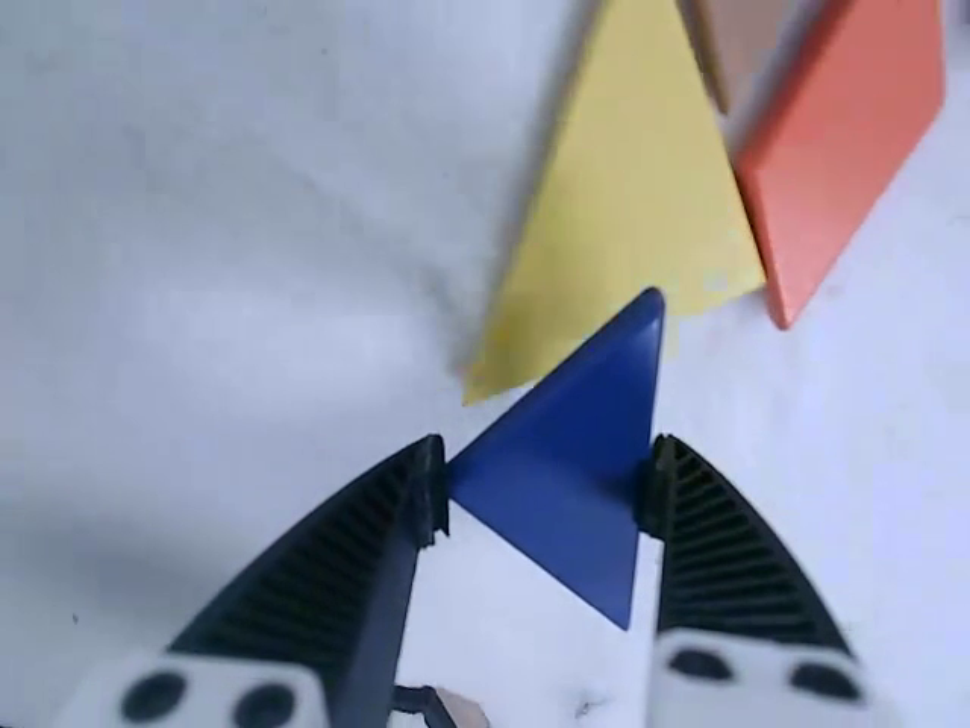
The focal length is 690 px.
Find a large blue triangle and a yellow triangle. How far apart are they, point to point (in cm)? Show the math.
Large blue triangle: at (547, 476), depth ≈ 12.0 cm
Yellow triangle: at (634, 211), depth ≈ 13.5 cm
Gap across the image ≈ 5.3 cm
Depth gap = 13.5 − 12.0 = 1.5 cm
Straight-line distance = √(gap across the image² + depth gap²) = √(5.3² + 1.5²) = 5.5 cm
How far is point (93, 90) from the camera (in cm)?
14.0
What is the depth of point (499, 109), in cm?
13.5
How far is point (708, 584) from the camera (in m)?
0.09
